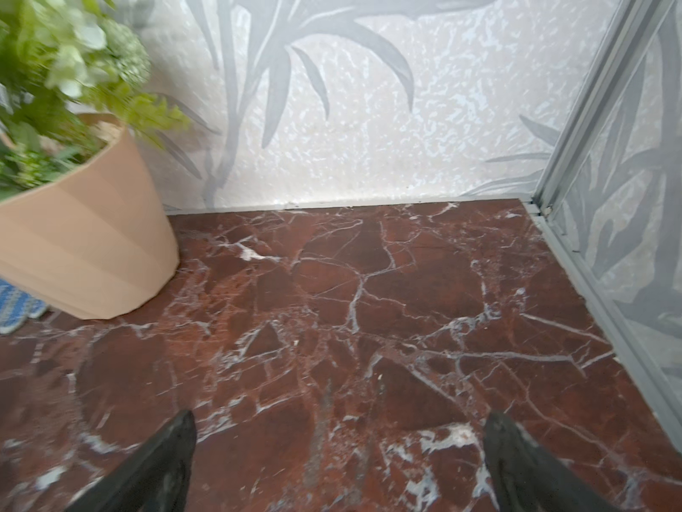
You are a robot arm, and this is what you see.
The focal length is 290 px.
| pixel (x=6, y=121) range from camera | 25.6cm |
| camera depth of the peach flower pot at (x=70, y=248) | 28.4cm |
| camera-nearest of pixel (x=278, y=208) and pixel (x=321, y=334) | pixel (x=321, y=334) |
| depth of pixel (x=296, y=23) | 37.0cm |
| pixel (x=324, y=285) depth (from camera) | 39.3cm |
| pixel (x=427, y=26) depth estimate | 37.0cm |
